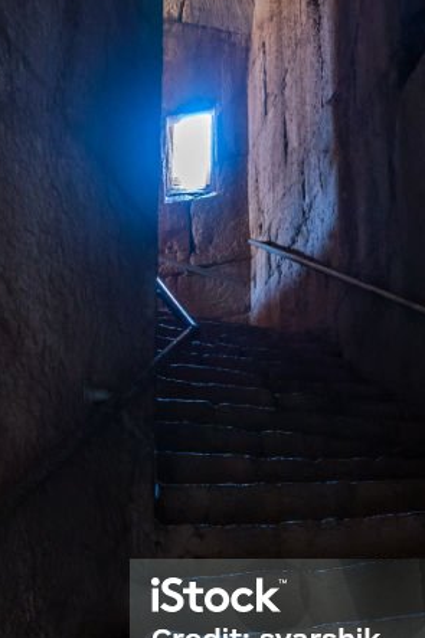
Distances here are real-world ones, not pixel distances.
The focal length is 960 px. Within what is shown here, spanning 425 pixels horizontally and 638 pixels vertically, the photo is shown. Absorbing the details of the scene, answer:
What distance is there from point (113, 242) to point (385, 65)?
8.70 ft

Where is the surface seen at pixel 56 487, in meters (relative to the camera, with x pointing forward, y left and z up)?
(2.21, 0.36, -0.39)

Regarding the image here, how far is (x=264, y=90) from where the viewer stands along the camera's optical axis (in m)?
7.47

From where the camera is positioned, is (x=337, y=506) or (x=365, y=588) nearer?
(x=365, y=588)

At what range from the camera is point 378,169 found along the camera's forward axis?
16.0 ft

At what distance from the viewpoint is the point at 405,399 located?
14.2 feet

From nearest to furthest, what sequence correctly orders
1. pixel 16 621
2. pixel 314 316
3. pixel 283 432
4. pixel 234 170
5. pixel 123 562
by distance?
pixel 16 621 → pixel 123 562 → pixel 283 432 → pixel 314 316 → pixel 234 170

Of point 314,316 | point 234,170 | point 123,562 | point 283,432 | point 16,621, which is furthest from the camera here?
point 234,170

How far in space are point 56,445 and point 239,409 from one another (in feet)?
4.47

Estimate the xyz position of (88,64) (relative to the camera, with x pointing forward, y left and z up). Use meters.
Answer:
(2.61, 0.33, 0.68)

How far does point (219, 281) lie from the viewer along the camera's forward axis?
9031mm

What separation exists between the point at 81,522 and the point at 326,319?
11.1 ft

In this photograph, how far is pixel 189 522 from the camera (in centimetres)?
277

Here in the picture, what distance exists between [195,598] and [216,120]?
7.78 meters

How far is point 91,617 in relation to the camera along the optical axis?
7.45 ft

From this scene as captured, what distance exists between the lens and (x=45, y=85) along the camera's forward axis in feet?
7.62

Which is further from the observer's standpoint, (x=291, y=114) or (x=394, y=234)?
(x=291, y=114)

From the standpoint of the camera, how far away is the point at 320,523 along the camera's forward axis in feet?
8.33

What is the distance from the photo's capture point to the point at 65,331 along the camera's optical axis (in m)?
2.33

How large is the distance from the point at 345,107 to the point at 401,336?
160 centimetres

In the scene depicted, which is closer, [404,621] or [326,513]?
[404,621]

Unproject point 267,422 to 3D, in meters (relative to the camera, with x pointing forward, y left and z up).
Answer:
(3.50, -0.20, -0.38)

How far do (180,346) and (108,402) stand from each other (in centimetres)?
172
